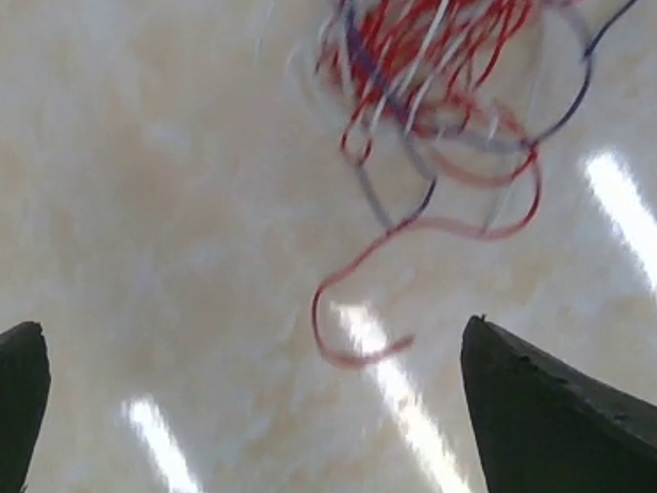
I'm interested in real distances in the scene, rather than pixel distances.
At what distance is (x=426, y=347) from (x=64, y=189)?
0.600ft

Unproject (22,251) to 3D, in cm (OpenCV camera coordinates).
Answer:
(-15.1, 0.3, 32.9)

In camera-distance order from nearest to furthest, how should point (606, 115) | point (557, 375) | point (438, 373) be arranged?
point (557, 375) < point (606, 115) < point (438, 373)

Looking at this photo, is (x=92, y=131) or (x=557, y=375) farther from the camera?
(x=92, y=131)

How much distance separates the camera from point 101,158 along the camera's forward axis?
31.7 centimetres

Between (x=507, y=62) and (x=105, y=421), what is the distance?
0.798 feet

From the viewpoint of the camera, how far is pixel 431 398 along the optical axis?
29.6 centimetres

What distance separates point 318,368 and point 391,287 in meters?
0.048

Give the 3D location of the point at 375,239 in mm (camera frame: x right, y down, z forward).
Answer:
(19, -3, 295)

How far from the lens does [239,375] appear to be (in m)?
0.312

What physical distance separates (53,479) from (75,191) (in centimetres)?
14.5

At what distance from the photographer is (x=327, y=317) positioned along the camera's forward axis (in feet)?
0.991

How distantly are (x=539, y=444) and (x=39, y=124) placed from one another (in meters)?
0.286

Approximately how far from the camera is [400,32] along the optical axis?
285mm

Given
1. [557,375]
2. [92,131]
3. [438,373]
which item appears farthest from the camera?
[92,131]

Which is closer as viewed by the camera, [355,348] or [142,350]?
[355,348]

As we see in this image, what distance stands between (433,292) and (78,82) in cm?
18.9

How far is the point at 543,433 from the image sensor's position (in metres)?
0.111

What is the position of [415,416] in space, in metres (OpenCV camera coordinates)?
(0.037, 0.072, 0.298)

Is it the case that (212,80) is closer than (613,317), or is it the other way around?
(613,317)

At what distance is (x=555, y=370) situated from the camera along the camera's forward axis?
11.8 centimetres

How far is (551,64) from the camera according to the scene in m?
0.276

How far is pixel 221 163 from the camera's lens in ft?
1.003
